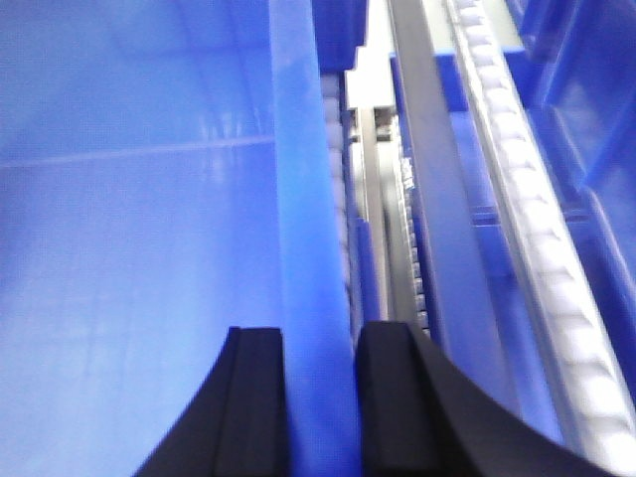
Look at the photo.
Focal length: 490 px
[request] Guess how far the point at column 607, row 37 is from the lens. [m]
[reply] 0.419 meters
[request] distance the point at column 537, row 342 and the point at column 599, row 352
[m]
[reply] 0.040 meters
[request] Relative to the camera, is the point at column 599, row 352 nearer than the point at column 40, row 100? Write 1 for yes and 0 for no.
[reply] 0
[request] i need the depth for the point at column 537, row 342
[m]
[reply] 0.361 meters
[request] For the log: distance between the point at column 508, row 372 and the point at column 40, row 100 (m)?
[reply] 0.313 meters
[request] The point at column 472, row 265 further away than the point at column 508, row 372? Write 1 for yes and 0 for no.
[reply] 1
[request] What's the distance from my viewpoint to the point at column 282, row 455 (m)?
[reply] 0.079 meters
